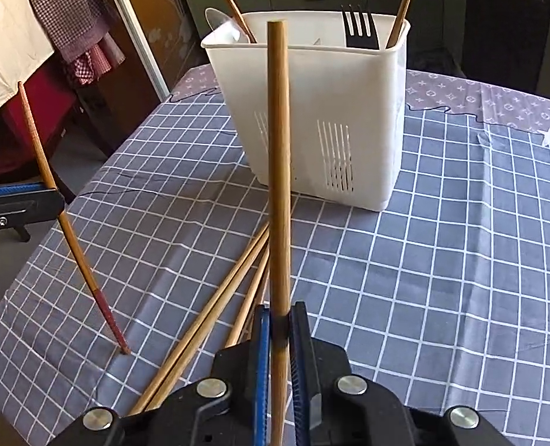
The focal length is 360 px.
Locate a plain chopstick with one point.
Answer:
[278,148]

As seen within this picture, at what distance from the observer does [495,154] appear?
325mm

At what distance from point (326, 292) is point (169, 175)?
0.232 meters

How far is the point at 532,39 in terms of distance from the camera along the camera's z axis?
0.800 meters

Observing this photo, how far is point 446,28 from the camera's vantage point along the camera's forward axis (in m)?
1.523

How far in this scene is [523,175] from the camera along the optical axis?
30.1 centimetres

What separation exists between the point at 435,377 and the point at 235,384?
0.193m

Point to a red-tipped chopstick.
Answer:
[79,257]

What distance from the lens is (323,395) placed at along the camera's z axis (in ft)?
0.252

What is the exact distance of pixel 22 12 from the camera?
33.43 inches

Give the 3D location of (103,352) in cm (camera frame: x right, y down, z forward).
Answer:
(-15.1, 11.3, 28.0)

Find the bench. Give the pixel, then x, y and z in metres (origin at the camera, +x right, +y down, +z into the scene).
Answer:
[483, 284], at (0.164, 0.047, 0.249)

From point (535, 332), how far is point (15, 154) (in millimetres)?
1566

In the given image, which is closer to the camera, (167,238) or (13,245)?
(167,238)

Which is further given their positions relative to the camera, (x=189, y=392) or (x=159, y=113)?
(x=159, y=113)

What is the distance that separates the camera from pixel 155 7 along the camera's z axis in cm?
126.0

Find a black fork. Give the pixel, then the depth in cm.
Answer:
[360, 28], 23.4 cm

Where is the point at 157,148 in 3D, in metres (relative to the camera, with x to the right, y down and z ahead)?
(-0.151, -0.096, 0.443)

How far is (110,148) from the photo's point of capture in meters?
1.637

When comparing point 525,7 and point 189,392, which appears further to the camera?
point 525,7

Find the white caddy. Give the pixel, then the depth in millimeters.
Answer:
(324,119), 249 millimeters

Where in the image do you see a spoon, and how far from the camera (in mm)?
(222, 19), 258 mm

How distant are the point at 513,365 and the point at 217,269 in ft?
0.832
